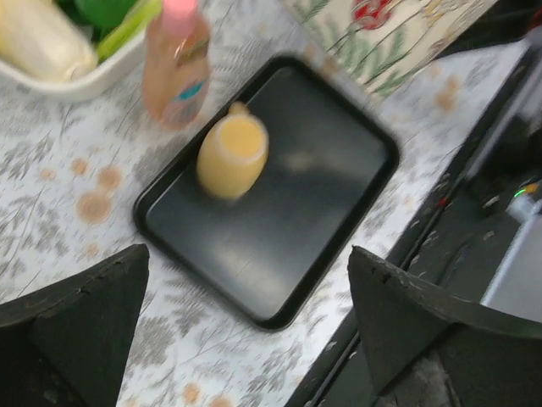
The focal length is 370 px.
(1) Is point (414, 33) more remote from the camera than point (39, 175)? (Y/N)
Solution: N
(2) Depth reading at point (528, 270)? Roughly is fine.
Solution: 58 cm
(3) Of point (63, 351) and point (69, 93), which lies nearer to the camera?
Solution: Point (63, 351)
(4) Is point (123, 138) less than 20 cm out from the lens? (Y/N)
Solution: N
(5) Estimate the camera's range to point (129, 315). Roughly is fine.
Solution: 12 cm
